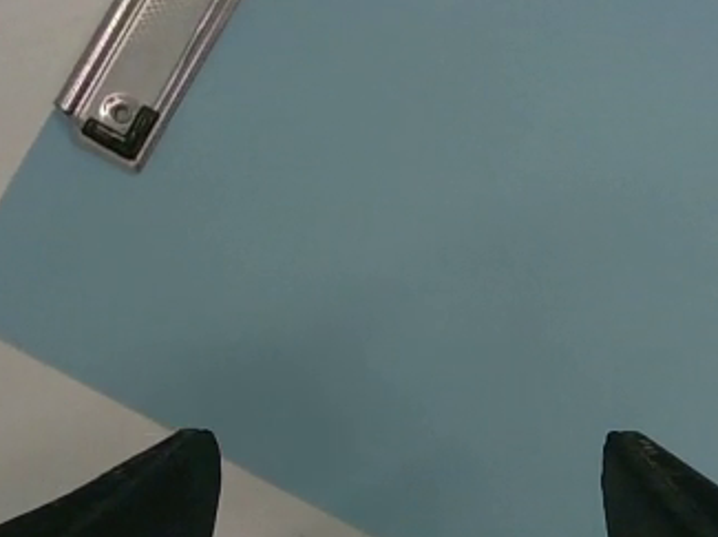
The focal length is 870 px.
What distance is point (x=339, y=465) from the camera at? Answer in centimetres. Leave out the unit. 25
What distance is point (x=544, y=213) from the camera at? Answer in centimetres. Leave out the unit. 26
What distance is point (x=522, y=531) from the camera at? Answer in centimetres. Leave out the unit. 25
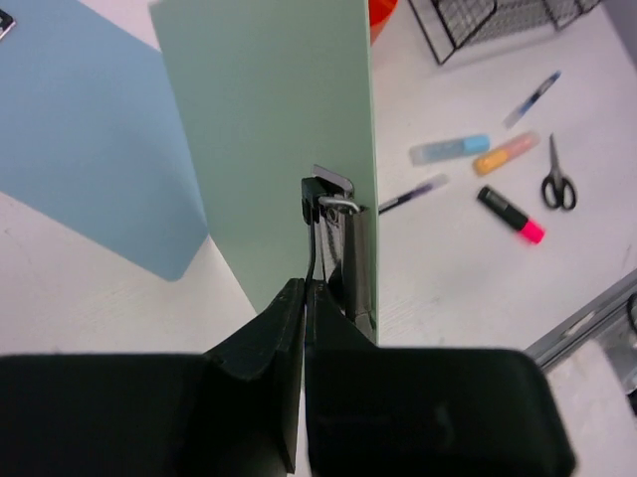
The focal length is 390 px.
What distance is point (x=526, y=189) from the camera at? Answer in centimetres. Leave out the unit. 55
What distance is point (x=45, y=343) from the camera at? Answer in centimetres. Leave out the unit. 37
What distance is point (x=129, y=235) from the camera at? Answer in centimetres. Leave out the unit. 40
